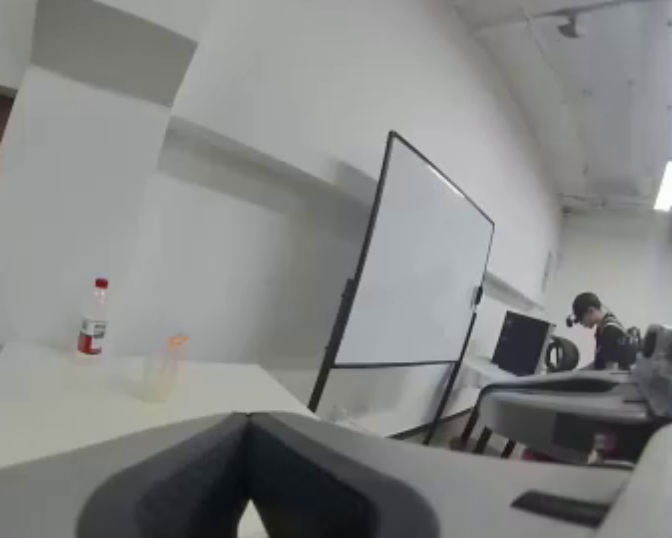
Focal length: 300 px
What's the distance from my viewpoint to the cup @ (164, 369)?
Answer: 51.4 centimeters.
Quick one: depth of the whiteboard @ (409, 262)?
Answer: 124.1 centimeters.
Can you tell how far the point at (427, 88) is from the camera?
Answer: 150.3 centimeters.
